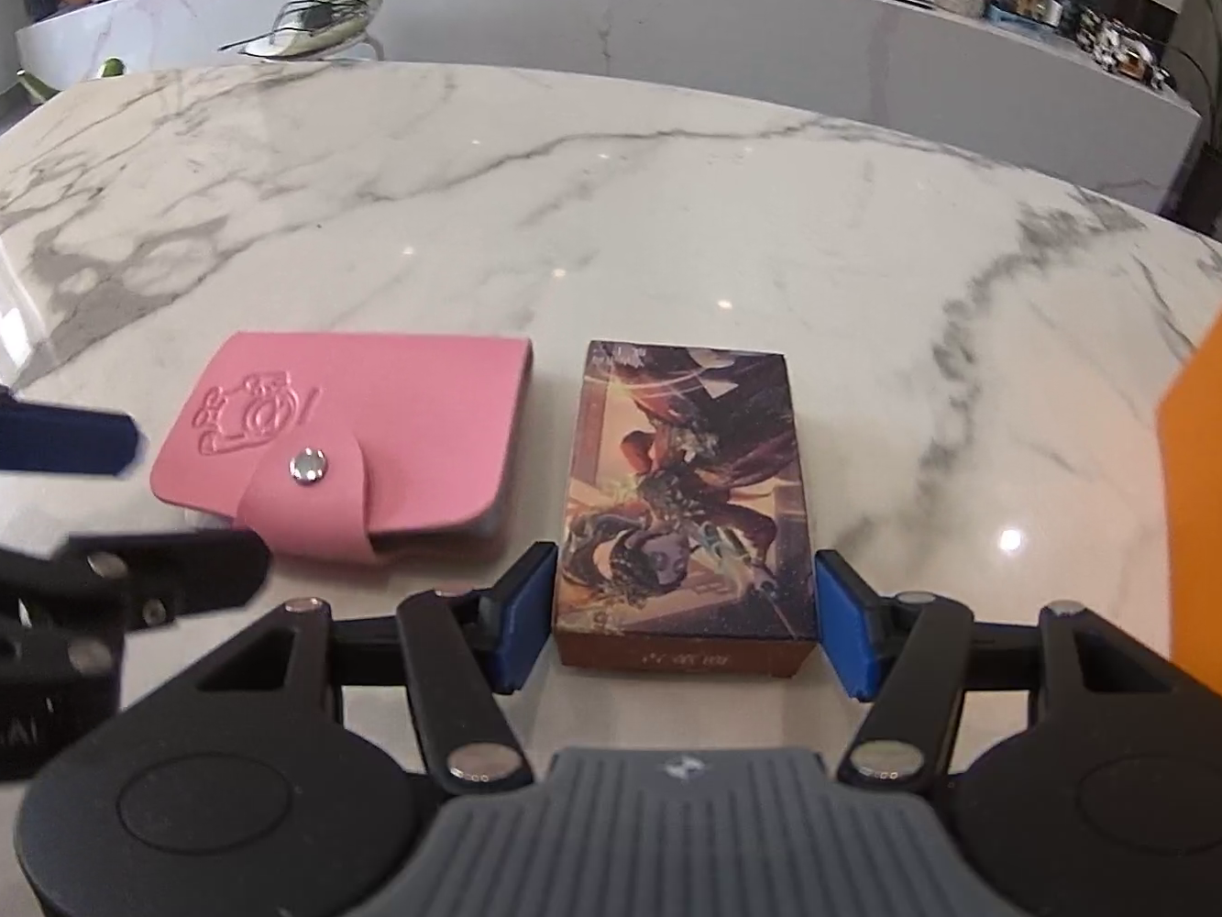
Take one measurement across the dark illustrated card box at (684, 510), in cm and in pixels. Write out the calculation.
Actual size ≈ 4.9 cm
Edge pixels: (565, 502), (807, 519)
Size in the image = √((807 − 565)² + (519 − 502)²) = 243 px
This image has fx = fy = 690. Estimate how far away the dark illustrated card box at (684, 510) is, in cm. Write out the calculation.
Depth = focal length × actual size / size in the image = 690 × 4.9 / 243 = 13.9 cm
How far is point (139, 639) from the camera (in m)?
0.132
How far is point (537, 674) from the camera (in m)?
0.146
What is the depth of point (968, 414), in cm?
22.3
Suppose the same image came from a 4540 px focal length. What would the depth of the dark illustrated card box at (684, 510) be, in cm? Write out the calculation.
Depth = focal length × actual size / size in the image = 4540 × 4.9 / 243 = 91.5 cm
